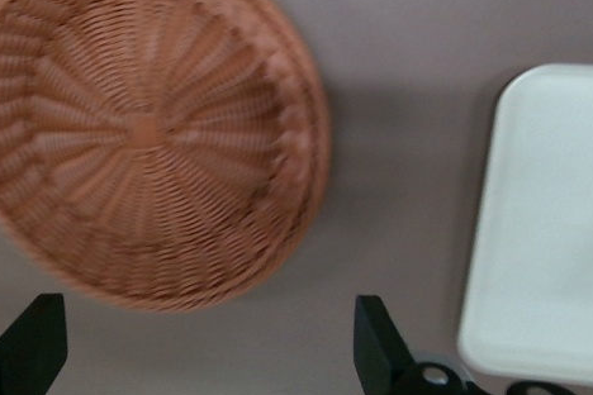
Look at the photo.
1. Which way should I jog the tool to line it up with the tray at (570, 227), left or right?
The tray at (570, 227)? right.
2. How far must the end effector move forward until its tips are level with the tray at (570, 227)?
I'd say 21.7 cm.
